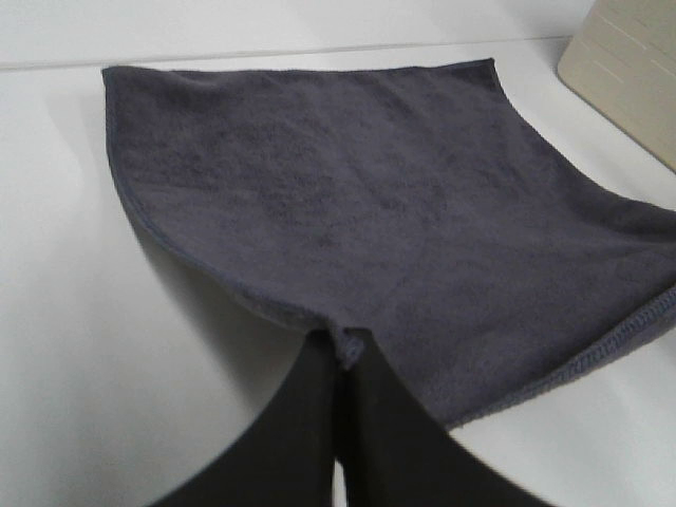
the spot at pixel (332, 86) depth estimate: 0.393 metres.
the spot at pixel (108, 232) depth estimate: 0.260 metres.
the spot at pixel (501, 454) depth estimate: 0.244 metres.
